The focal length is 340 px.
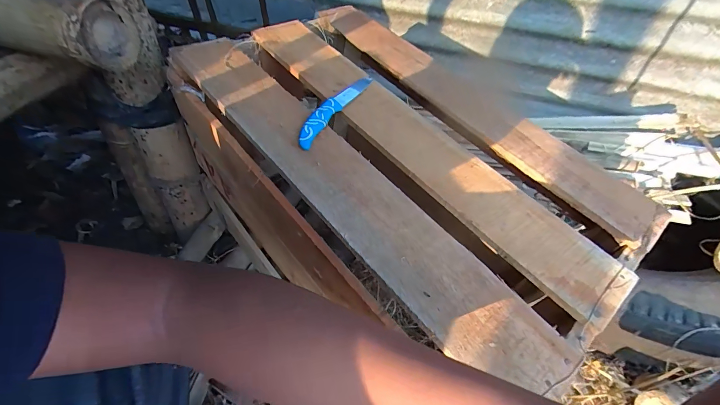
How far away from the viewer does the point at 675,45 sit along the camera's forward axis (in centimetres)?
74.4

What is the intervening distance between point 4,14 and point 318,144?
351 mm

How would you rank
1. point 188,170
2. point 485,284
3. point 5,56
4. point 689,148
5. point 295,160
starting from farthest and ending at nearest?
point 689,148
point 188,170
point 5,56
point 295,160
point 485,284

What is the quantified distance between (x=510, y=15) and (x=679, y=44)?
35.5 centimetres

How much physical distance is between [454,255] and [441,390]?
17.2 cm

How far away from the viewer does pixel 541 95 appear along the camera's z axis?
86.8 centimetres

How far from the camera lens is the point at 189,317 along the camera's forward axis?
0.673 ft

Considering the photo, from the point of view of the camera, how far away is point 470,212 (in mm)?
360

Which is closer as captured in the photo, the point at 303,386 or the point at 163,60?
the point at 303,386

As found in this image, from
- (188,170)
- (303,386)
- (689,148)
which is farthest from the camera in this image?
(689,148)

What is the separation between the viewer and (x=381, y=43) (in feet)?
1.715

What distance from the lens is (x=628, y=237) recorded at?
36.3 cm

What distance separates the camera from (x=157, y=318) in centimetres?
20.2

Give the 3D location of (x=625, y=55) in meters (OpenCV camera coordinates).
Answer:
(0.607, -0.337, 0.787)

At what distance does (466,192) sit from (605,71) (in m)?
0.707

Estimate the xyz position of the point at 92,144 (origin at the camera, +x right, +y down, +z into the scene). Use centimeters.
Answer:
(-73.4, -16.0, 93.5)

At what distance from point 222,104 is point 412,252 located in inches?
11.02

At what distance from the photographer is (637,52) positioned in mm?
773

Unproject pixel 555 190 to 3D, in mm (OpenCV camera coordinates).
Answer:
(226, -14, 395)

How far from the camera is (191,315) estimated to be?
205 mm

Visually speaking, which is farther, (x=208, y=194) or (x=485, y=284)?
(x=208, y=194)

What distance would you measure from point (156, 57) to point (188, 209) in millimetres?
297

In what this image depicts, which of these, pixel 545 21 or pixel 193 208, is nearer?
pixel 193 208
